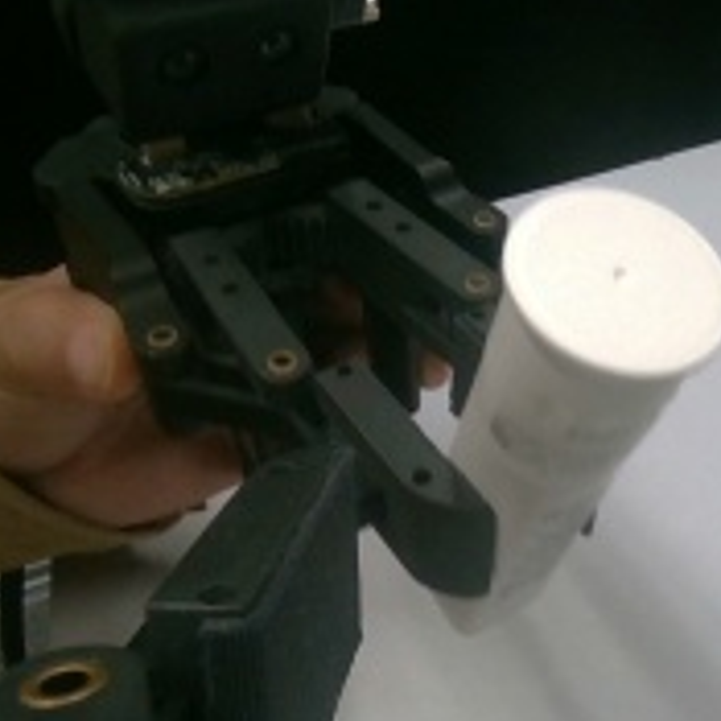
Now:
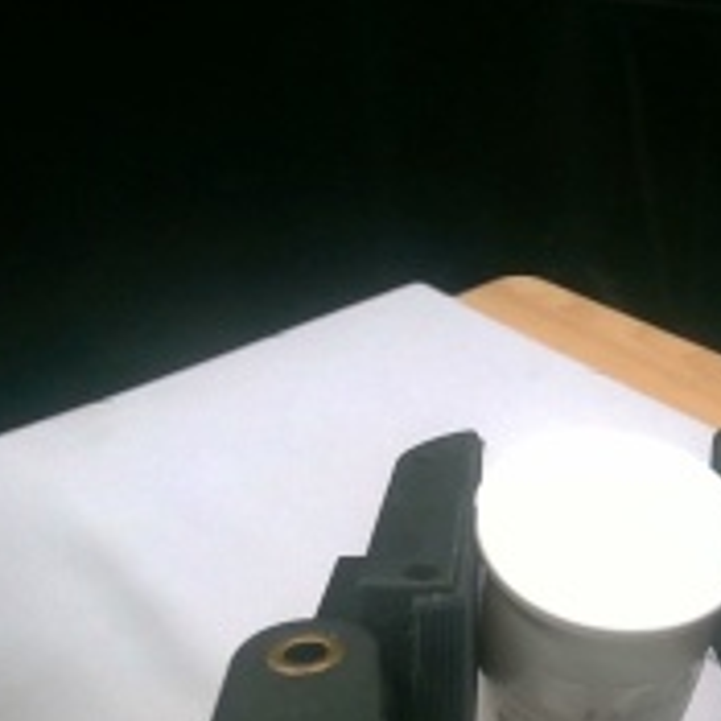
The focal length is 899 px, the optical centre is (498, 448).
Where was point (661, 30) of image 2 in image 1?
out of view
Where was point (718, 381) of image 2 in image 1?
out of view
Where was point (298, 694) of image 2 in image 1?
on the gripper
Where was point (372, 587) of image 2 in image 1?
on the gripper
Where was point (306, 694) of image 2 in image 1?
on the gripper
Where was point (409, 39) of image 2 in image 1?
out of view
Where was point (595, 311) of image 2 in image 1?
out of view
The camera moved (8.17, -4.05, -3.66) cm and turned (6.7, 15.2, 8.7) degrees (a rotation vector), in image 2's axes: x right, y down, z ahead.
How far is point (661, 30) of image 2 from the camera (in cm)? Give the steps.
Same point in image 1: out of view, so can't triangulate
Depth by eye ≈ 142.9 cm
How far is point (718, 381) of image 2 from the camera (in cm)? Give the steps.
Same point in image 1: out of view, so can't triangulate
Depth by eye ≈ 58.7 cm
